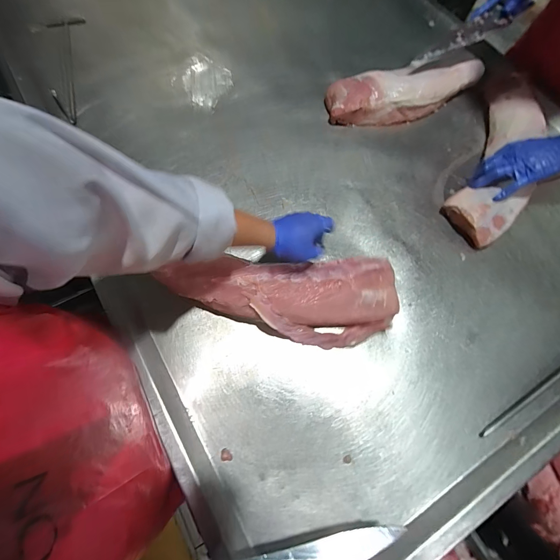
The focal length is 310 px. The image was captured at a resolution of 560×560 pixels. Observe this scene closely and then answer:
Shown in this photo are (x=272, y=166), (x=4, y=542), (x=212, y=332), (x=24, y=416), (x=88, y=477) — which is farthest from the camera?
(x=272, y=166)

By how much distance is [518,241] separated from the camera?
0.66 meters

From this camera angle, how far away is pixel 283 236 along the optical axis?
20.25 inches

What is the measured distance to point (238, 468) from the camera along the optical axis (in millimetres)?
501

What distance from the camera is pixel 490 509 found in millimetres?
466

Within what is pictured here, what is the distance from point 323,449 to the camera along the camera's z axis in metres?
0.52

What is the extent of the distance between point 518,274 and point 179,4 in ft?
3.62

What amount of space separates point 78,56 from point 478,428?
1.27 m

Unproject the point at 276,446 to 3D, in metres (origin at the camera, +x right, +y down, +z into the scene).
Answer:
(-0.006, 0.275, 0.516)

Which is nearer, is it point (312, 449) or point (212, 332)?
point (312, 449)

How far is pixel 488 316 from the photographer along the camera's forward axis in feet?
1.95

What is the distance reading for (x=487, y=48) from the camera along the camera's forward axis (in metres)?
0.81

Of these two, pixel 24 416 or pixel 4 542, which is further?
pixel 24 416

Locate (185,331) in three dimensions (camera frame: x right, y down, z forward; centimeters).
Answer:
(-17.5, 9.4, 57.6)

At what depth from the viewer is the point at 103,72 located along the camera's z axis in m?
0.84

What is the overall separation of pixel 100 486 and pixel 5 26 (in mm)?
1227

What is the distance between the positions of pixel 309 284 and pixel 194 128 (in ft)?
1.64

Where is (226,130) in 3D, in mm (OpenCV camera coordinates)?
(-129, -359, 749)

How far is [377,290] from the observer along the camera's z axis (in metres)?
0.56

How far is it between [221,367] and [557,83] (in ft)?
3.35

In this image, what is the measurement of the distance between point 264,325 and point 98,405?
1.012ft

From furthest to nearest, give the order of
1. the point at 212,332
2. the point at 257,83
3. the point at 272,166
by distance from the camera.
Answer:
1. the point at 257,83
2. the point at 272,166
3. the point at 212,332

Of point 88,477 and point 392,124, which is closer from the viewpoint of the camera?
point 88,477
